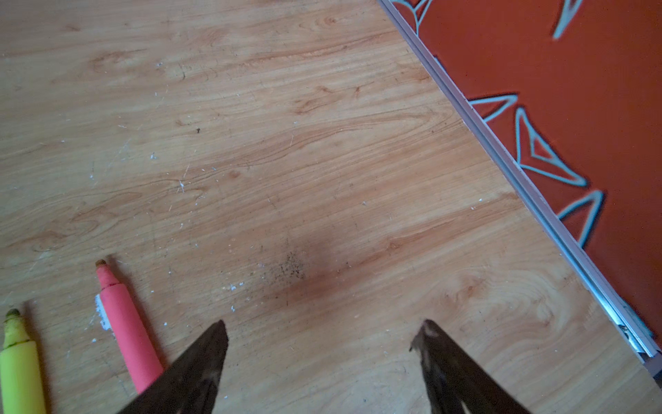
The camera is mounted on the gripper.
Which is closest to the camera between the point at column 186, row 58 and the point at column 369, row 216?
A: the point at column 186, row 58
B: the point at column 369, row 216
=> B
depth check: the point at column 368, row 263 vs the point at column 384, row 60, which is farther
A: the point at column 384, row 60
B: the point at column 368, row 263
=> A
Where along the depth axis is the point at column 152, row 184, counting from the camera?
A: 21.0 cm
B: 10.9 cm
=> A
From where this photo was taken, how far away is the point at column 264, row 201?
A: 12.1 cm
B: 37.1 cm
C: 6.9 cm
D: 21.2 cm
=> D
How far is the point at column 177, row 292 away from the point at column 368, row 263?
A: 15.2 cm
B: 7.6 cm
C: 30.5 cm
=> A
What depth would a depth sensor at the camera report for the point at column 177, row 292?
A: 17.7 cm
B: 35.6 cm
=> A
